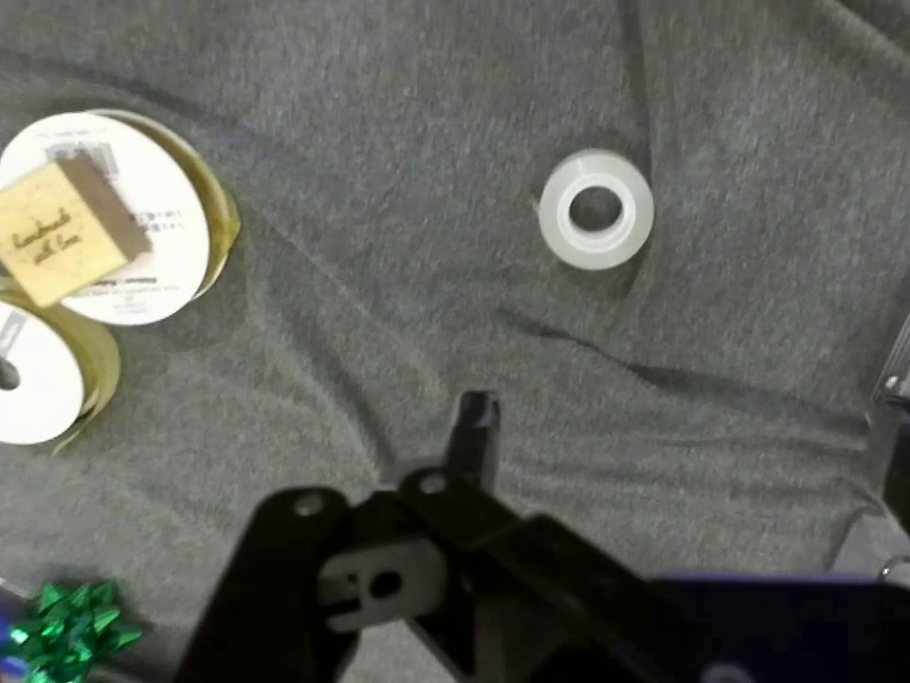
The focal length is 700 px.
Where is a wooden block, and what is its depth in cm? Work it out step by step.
Position in the image: (44, 236)
Edges: (2, 265), (117, 193)
Span in pixels = √((117 - 2)² + (265 - 193)²) = 136 px
Actual span ≈ 6.5 cm
Depth = focal length × actual span / span in pixels = 700 × 6.5 / 136 = 33.5 cm
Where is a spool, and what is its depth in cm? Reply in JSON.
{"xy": [172, 228], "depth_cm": 33.9}
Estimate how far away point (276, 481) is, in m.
0.413
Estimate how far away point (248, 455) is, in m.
0.406
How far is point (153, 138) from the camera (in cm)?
32.6
